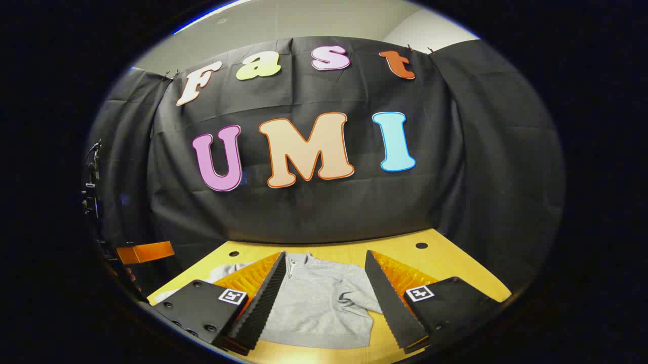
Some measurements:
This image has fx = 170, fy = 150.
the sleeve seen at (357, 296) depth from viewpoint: 34.3 cm
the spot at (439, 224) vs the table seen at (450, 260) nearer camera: the table seen at (450, 260)
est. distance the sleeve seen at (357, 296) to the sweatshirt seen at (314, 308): 12.4 cm
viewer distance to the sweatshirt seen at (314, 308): 30.4 cm
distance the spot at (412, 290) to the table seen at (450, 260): 59.3 cm
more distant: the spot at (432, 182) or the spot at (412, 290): the spot at (432, 182)
